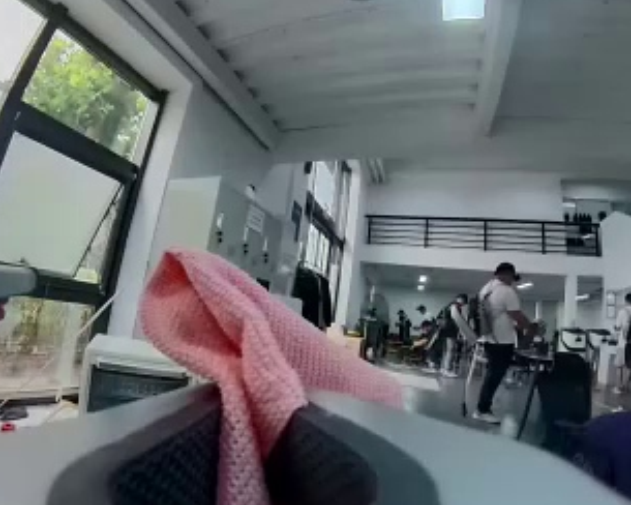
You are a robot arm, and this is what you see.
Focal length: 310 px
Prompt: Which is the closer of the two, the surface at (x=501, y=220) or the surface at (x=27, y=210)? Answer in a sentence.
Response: Pretty sure it's the surface at (x=27, y=210).

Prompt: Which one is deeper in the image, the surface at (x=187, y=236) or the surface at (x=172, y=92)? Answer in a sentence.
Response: I think the surface at (x=172, y=92).

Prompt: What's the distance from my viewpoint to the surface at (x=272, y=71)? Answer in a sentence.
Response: It's 2.10 metres away.

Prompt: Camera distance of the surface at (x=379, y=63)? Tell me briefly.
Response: Somewhere near 1.95 metres.

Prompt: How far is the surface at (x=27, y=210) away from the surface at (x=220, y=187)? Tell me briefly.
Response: About 1.10 metres apart.

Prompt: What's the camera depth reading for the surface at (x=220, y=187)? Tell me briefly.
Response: Maybe 1.59 metres.

